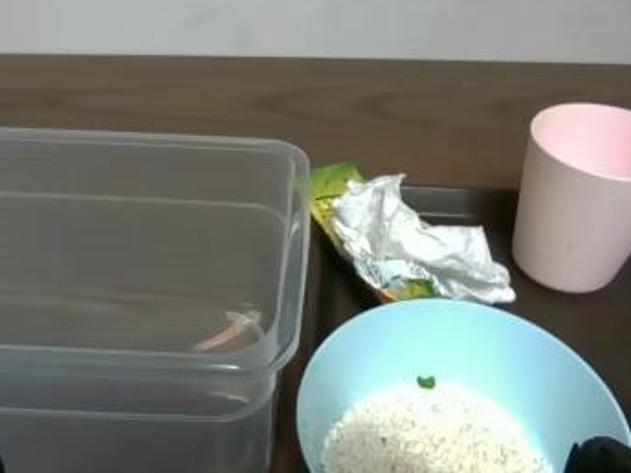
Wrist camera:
distance from camera to the surface at column 452, row 409, in m?
0.259 m
Please report the distance between the lens and the surface at column 35, row 72. (in m)
0.547 m
Compute the depth of the surface at column 188, row 406 in camera coordinates. (in m)
0.190 m
Which of the two, the surface at column 98, row 327 or the surface at column 578, row 79, is further from the camera?
the surface at column 578, row 79
quick q: the surface at column 404, row 32 farther from cam than the surface at column 50, row 308? Yes or no?
yes
